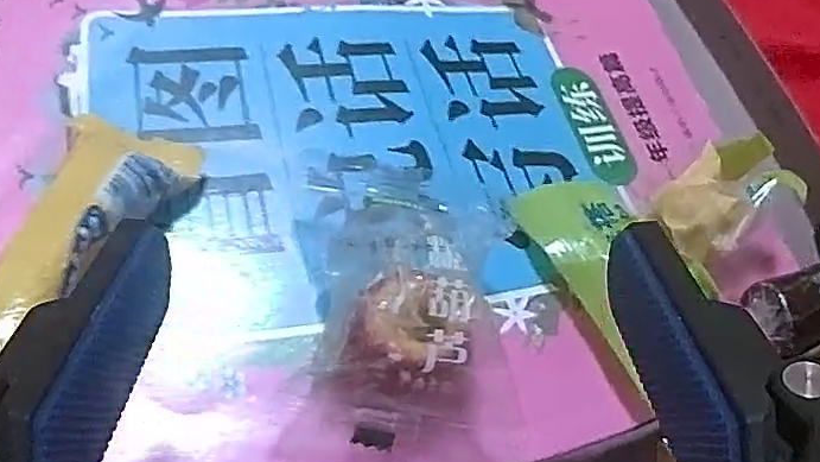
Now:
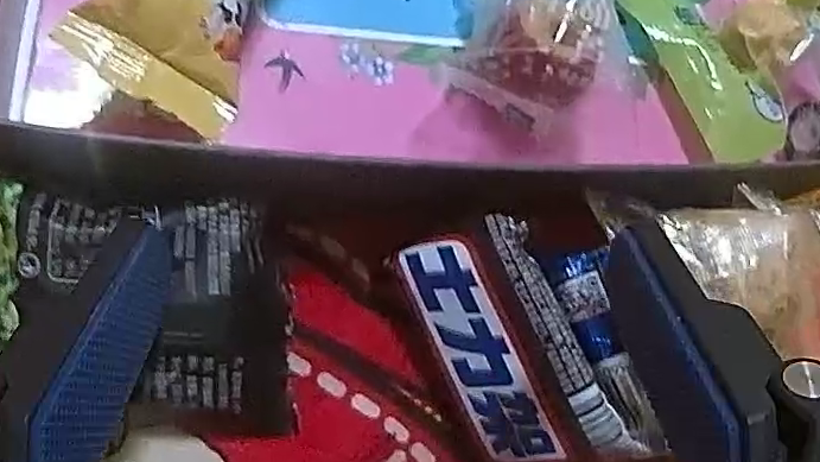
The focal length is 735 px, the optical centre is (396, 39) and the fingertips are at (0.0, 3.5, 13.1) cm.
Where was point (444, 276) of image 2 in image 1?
out of view
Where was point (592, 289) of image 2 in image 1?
out of view
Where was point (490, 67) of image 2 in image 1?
[347, 370]
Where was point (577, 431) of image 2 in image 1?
out of view
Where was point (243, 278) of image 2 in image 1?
out of view
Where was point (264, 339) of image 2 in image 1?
out of view
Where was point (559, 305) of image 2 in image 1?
out of view
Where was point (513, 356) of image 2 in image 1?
out of view
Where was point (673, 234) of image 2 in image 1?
out of view
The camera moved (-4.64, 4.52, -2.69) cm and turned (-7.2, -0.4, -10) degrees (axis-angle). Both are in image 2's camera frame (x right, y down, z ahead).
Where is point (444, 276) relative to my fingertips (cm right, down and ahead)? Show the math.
In image 1: out of view, so can't triangulate
Depth by eye ≈ 15.0 cm
Right of the camera ≈ 1.0 cm
Down from the camera ≈ 5.0 cm
Offset = (right, down, depth) - fingertips = (1.0, 5.0, 15.0) - (0.0, 3.5, 13.1) = (1.0, 1.5, 1.9) cm
Between the fingers? no
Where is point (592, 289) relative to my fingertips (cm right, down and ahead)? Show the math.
In image 1: out of view, so can't triangulate
Depth by eye ≈ 16.1 cm
Right of the camera ≈ 4.6 cm
Down from the camera ≈ 5.9 cm
Offset = (right, down, depth) - fingertips = (4.6, 5.9, 16.1) - (0.0, 3.5, 13.1) = (4.6, 2.4, 3.0) cm
Between the fingers? no
